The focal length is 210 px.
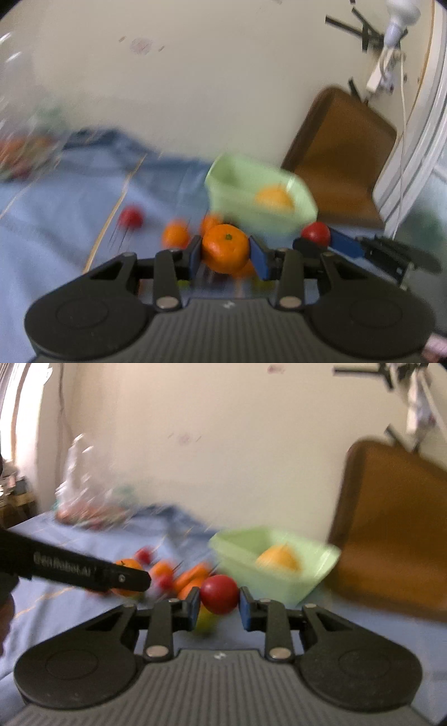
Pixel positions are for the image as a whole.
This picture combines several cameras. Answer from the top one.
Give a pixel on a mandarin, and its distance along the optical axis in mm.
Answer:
(225, 249), 131 mm

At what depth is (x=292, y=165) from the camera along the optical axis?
0.451 metres

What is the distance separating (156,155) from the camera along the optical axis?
0.380 m

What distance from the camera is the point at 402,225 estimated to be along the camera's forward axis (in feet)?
1.611

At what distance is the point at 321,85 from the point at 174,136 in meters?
0.323

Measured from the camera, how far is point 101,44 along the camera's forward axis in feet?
0.804

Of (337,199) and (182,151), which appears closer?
(182,151)

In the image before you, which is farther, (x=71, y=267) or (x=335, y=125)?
(x=335, y=125)

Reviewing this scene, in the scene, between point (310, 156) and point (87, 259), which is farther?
point (310, 156)

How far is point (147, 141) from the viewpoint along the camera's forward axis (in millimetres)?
378

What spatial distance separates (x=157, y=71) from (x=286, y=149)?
1.019ft

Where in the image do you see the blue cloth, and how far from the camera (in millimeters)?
(56, 224), 181 millimeters

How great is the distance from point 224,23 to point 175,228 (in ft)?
1.111

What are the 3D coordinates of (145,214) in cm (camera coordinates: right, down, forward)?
(-10.8, 2.8, 25.7)

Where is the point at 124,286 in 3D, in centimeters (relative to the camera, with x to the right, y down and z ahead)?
(-3.8, 3.4, 6.4)

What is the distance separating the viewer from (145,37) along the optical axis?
0.859 feet

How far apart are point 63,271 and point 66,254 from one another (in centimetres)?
2.0

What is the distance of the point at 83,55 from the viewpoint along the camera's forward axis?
243 mm

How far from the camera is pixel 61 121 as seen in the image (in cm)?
26.7
